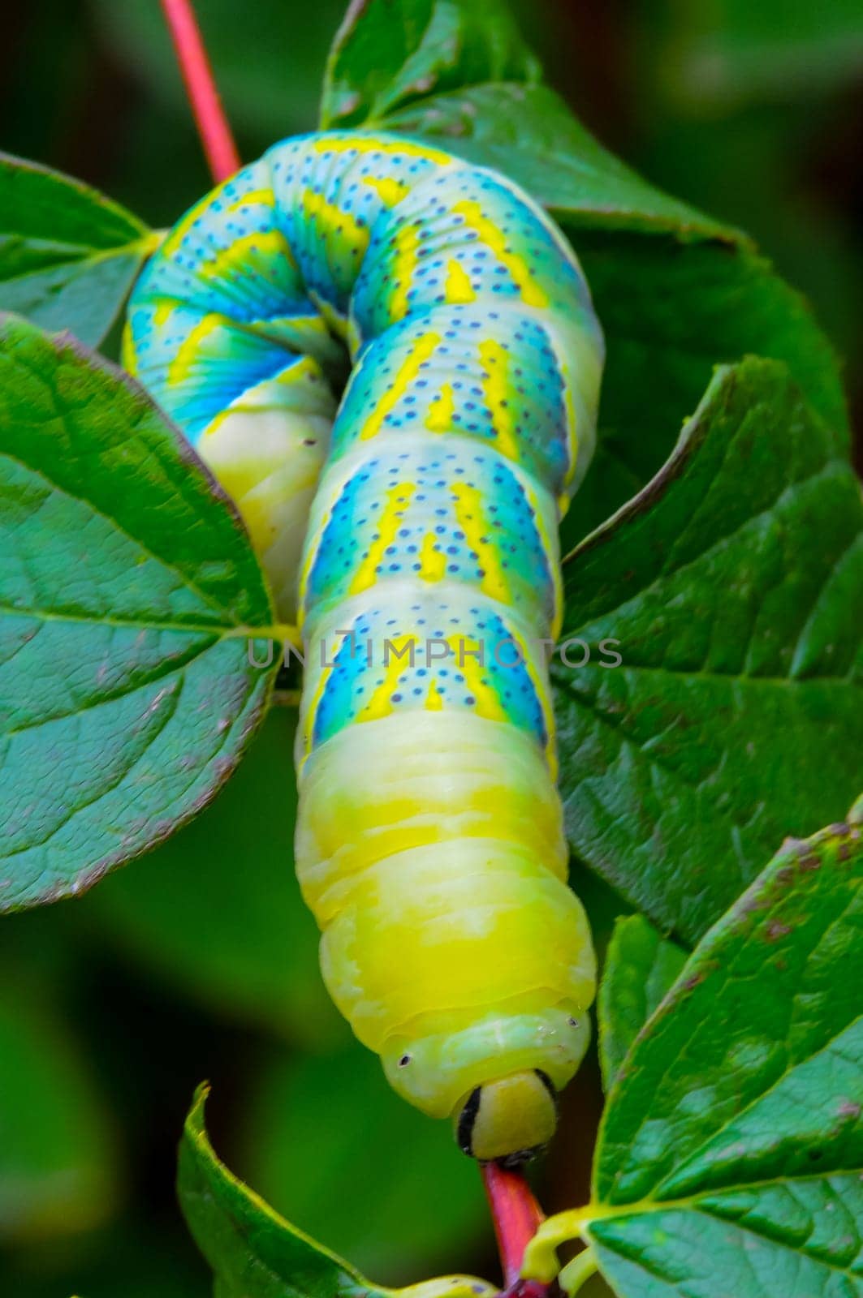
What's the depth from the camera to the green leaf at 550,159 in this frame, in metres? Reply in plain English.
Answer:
Maybe 0.165 m.
